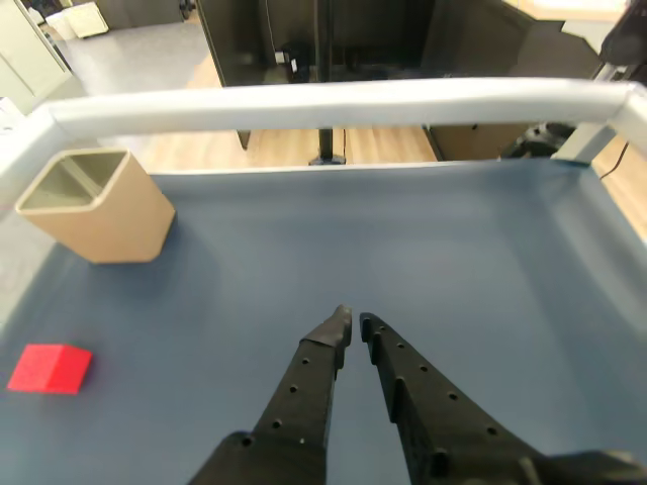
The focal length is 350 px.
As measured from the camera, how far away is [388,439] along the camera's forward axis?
1.154ft

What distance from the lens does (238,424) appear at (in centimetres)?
37.5

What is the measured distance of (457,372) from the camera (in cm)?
39.6

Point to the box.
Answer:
(98, 206)

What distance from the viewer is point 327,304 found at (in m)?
0.46

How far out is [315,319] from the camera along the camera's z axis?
451mm
